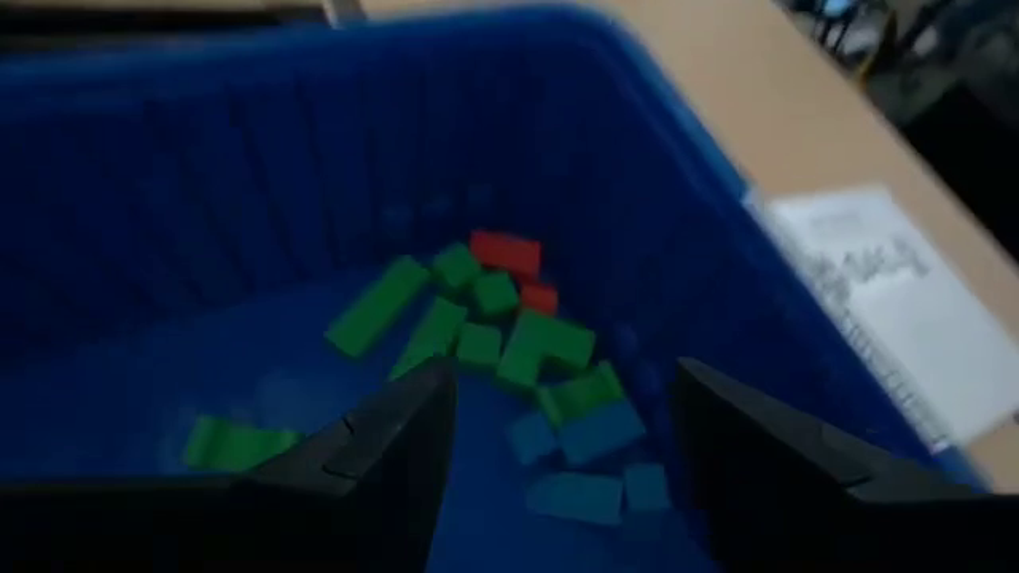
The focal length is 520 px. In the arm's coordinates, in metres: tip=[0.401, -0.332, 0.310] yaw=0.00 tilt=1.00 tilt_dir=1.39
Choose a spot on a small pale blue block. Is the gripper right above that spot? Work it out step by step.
Small pale blue block: pixel (645, 479)
Going straight down, the gripper lands at: (419, 553)
Gap right in the picture ≈ 0.137 m
Gap up in the picture ≈ 0.043 m
Picture right, in the arm's axes = (cos(yaw), sin(yaw)) = (cos(0.00), sin(0.00)) = (1.000, 0.000)
Picture up, in the arm's axes = (-sin(yaw), cos(yaw)) = (0.000, 1.000)
Move = gap right * picture right + gap up * picture up = 0.137 * (1.000, 0.000) + 0.043 * (0.000, 1.000) = (0.137, 0.043) m
Goal = tip + move = (0.401, -0.332) + (0.137, 0.043) = (0.538, -0.289) m
Length of the move = sqrt(0.137^2 + 0.043^2) = 0.144 m
Lined up (within 0.02 m)? 0.144 >= 0.02, so no
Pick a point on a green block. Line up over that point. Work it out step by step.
Green block: pixel (355, 331)
Going straight down, the gripper lands at: (419, 553)
Gap right in the picture ≈ -0.060 m
Gap up in the picture ≈ 0.140 m
Picture right, in the arm's axes = (cos(yaw), sin(yaw)) = (cos(0.00), sin(0.00)) = (1.000, 0.000)
Picture up, in the arm's axes = (-sin(yaw), cos(yaw)) = (0.000, 1.000)
Move = gap right * picture right + gap up * picture up = -0.060 * (1.000, 0.000) + 0.140 * (0.000, 1.000) = (-0.060, 0.140) m
Goal = tip + move = (0.401, -0.332) + (-0.060, 0.140) = (0.341, -0.192) m
Length of the move = sqrt((-0.060)^2 + 0.140^2) = 0.152 m
Already lined up (within 0.02 m)? 0.152 >= 0.02, so no
